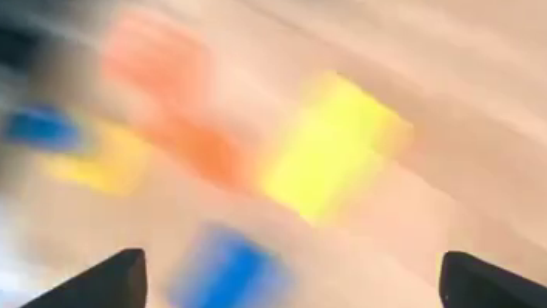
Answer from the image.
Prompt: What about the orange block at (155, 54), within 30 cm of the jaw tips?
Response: No

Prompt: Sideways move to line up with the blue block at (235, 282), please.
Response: Left: 2.0 cm

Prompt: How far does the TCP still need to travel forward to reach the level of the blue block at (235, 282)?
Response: 20.2 cm

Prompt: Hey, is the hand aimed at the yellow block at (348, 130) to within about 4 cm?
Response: No

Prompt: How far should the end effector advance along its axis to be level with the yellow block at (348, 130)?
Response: 21.8 cm

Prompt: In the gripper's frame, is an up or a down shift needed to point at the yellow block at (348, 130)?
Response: Down

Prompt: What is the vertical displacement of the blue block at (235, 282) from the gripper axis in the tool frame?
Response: Down: 13.1 cm

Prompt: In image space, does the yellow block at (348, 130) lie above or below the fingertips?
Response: Above

